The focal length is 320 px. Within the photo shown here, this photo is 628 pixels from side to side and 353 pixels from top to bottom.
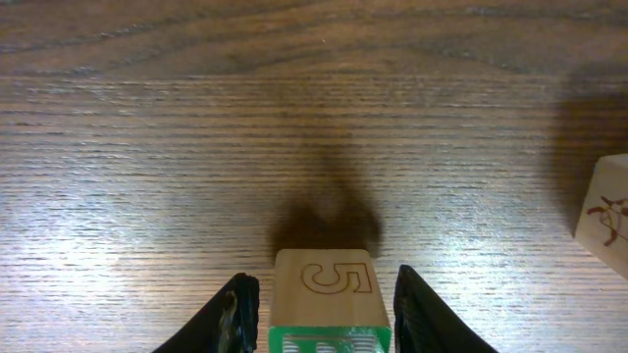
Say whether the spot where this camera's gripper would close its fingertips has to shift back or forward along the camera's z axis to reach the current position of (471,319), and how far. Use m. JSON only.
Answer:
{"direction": "forward", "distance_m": 0.023}

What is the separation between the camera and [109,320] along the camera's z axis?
0.116 meters

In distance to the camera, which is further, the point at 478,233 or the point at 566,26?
the point at 478,233

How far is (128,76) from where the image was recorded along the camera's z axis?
82 millimetres

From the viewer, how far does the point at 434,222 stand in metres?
0.100

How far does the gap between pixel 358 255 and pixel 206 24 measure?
7.5 cm

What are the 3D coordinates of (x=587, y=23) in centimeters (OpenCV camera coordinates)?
(6.7, -3.8, 7.8)

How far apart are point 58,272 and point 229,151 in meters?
0.076

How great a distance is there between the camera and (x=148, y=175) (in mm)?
93

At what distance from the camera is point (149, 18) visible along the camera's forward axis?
76 mm

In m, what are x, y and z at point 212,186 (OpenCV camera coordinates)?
(-0.030, 0.003, 0.095)

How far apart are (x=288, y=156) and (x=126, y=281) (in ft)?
0.241

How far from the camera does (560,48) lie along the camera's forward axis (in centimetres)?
8.0

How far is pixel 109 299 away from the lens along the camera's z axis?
0.367 ft

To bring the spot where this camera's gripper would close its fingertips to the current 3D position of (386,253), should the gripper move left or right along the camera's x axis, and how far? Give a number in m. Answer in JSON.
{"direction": "right", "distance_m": 0.025}

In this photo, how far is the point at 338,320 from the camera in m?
0.076

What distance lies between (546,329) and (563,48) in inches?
4.09

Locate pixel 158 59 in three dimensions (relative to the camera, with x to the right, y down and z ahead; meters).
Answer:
(-0.039, -0.030, 0.080)

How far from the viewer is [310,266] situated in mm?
92

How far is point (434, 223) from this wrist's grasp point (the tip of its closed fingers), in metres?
0.044

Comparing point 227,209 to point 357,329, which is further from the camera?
point 227,209

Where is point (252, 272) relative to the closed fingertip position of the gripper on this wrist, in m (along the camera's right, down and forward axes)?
(-0.020, -0.002, 0.012)

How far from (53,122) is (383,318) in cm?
10.1

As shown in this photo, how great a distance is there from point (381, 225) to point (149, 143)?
0.073 meters
